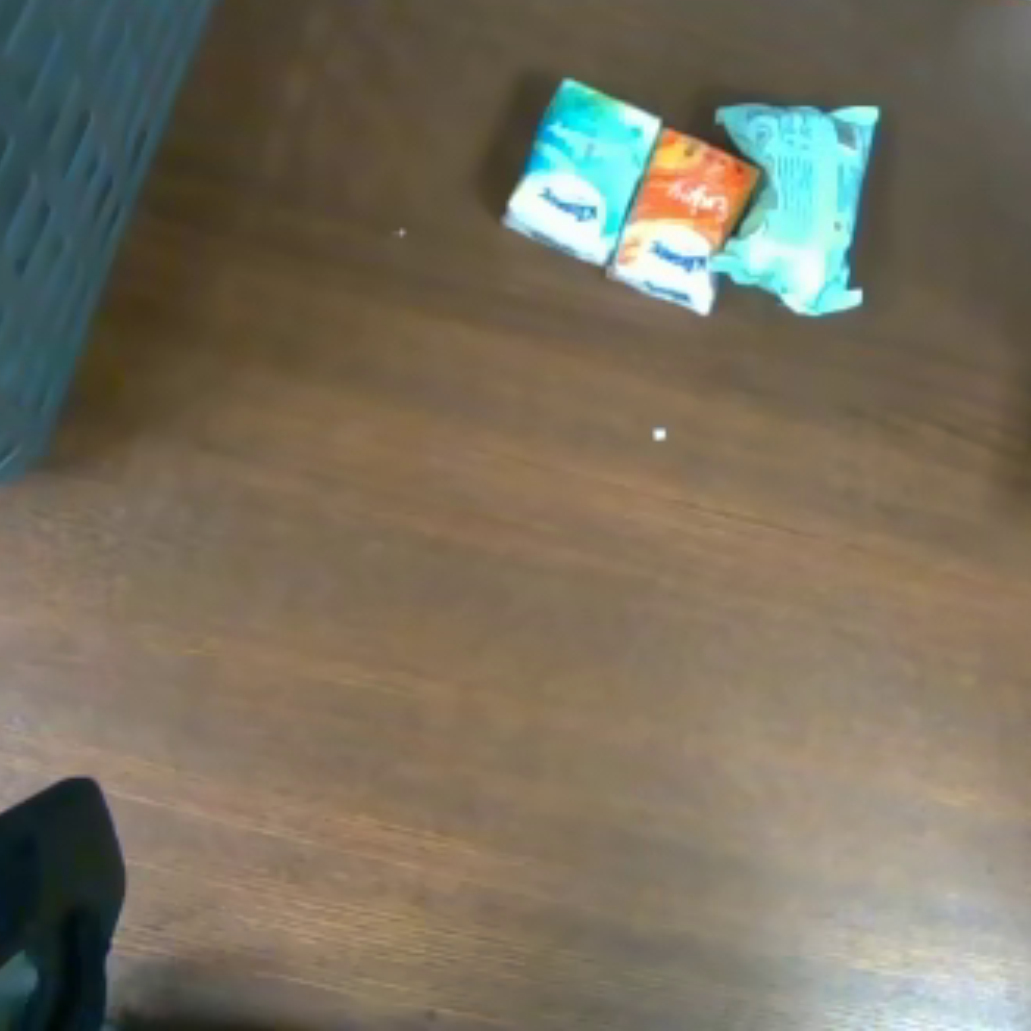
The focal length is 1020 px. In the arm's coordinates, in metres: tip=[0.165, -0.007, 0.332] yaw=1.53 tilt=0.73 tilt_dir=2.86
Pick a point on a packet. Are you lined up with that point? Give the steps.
Packet: at (698, 185)
Spot straight below the gripper: (454, 751)
Offset right in the picture ~ 0.097 m
Offset up in the picture ~ 0.254 m
Picture right, in the arm's axes = (cos(yaw), sin(yaw)) = (cos(1.53), sin(1.53)) = (0.041, 0.999)
Picture up, in the arm's axes = (-sin(yaw), cos(yaw)) = (-0.999, 0.041)
Move = offset right * picture right + offset up * picture up = 0.097 * (0.041, 0.999) + 0.254 * (-0.999, 0.041) = (-0.250, 0.107) m
New position = tip + move = (0.165, -0.007) + (-0.250, 0.107) = (-0.085, 0.100) m
Distance to move = sqrt((-0.250)**2 + 0.107**2) = 0.272 m
Lined up (within 0.02 m)? 0.272 >= 0.02, so no
